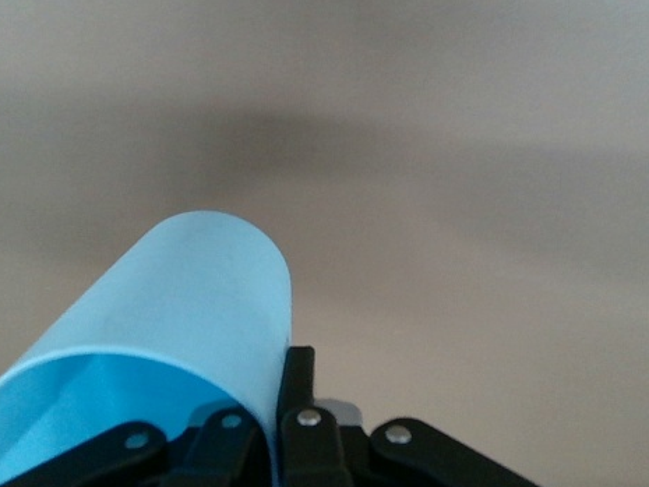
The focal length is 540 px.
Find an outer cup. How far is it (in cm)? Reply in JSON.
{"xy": [182, 332], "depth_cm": 12.6}
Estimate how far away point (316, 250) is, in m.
0.340
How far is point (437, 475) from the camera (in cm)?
9.6
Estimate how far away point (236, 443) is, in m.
0.108
